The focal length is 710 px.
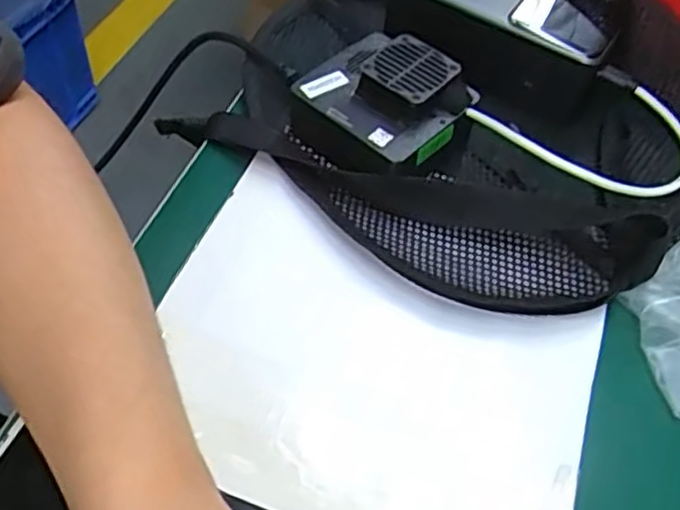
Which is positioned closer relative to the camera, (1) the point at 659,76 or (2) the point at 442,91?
(2) the point at 442,91

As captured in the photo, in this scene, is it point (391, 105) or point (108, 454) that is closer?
point (108, 454)

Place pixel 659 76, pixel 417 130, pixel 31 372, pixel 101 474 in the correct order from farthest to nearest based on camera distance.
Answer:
pixel 659 76 → pixel 417 130 → pixel 31 372 → pixel 101 474

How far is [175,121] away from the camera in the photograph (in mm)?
425

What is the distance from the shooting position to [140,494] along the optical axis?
7.80 inches

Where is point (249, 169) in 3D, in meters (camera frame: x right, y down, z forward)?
(-0.048, -0.045, 0.373)

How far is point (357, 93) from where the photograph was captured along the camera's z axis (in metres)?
0.37

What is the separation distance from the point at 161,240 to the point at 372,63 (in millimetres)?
142

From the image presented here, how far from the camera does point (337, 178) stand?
35.9cm

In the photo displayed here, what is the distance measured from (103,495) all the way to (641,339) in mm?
247

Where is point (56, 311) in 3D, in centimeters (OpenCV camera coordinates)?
(-10.1, 2.0, 25.2)

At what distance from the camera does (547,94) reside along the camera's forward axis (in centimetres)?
39.6

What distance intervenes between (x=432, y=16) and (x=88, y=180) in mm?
217

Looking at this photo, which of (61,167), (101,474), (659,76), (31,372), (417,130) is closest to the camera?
(101,474)

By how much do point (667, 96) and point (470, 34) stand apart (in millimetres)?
111

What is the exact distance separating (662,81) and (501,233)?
129 mm

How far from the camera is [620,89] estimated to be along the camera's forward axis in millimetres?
380

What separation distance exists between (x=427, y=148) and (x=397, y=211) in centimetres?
3.5

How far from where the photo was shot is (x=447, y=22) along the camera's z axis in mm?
404

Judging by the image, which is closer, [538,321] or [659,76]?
[538,321]

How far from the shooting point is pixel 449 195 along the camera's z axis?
13.57 inches

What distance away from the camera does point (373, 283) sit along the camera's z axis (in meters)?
0.34

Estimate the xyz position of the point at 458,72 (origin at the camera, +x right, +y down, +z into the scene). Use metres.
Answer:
(0.060, -0.092, 0.356)
